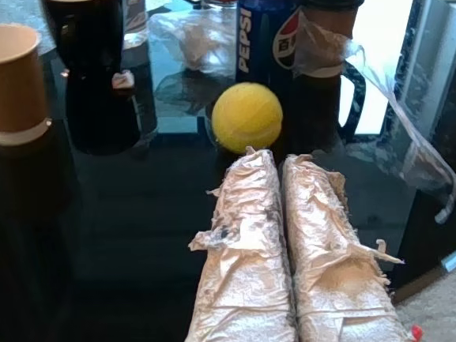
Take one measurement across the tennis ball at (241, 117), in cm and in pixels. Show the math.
True size ≈ 6.6 cm
Opposite edges: (212, 124), (281, 109)
Size in pixels = √((281 - 212)² + (124 - 109)²) = 71 px
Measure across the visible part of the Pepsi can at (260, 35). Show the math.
True size ≈ 6.2 cm
Opposite edges: (236, 35), (295, 37)
Size in pixels = √((295 - 236)² + (37 - 35)²) = 59 px
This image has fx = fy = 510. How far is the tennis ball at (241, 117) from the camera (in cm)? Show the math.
Depth = focal length × true size / size in pixels = 510 × 6.6 / 71 = 47.4 cm
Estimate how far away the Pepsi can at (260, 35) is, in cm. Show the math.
Depth = focal length × true size / size in pixels = 510 × 6.2 / 59 = 53.6 cm
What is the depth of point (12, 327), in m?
0.35
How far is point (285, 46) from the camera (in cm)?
54.0
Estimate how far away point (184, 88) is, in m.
0.59
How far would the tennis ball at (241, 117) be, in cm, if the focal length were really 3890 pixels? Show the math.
Depth = focal length × true size / size in pixels = 3890 × 6.6 / 71 = 361.6 cm
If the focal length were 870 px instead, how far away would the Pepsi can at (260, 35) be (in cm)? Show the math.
Depth = focal length × true size / size in pixels = 870 × 6.2 / 59 = 91.4 cm
